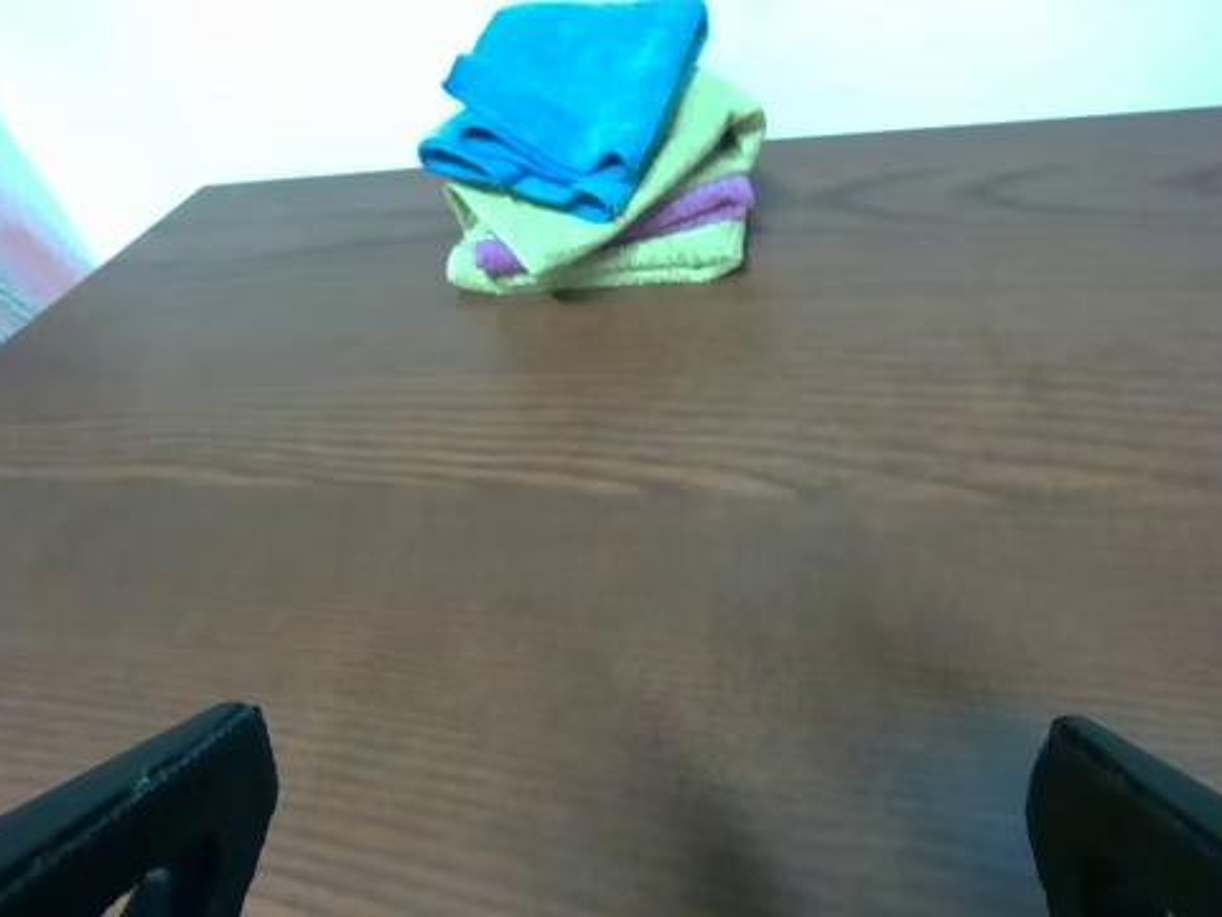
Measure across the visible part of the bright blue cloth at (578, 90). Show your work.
Physical span ~ 11.0 cm
Endpoints: (474, 50), (666, 125)
Apparent span = sqrt((666 - 474)**2 + (125 - 50)**2) = 206 px
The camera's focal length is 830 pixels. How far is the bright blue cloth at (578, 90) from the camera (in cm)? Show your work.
Distance = focal length * physical span / apparent span = 830 * 11.0 / 206 = 44.3 cm
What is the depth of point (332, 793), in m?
0.258
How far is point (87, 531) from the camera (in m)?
0.374
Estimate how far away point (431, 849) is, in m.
0.240
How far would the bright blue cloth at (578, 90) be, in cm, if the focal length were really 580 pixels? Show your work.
Distance = focal length * physical span / apparent span = 580 * 11.0 / 206 = 31.0 cm
